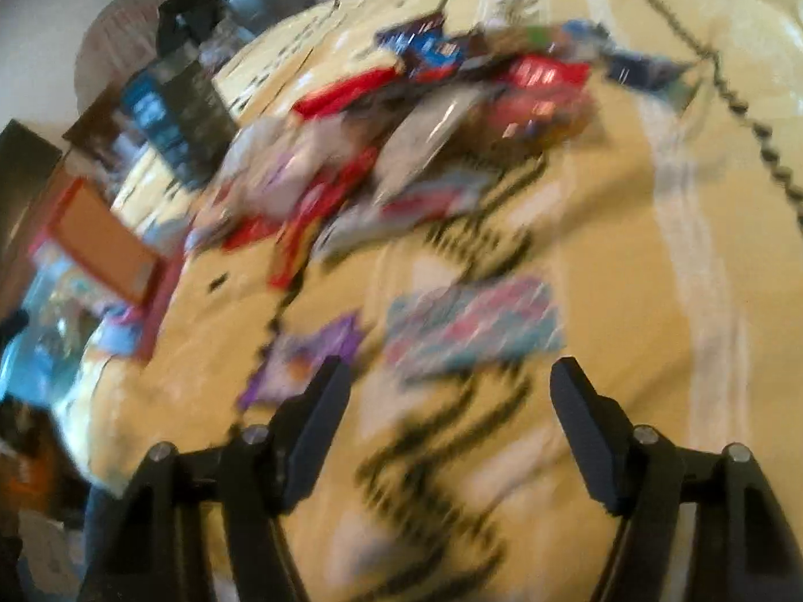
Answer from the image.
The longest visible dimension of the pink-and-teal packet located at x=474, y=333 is 8.2 cm.
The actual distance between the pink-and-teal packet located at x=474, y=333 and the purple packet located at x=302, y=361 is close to 8.9 cm.
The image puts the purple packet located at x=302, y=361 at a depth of 16.7 cm.
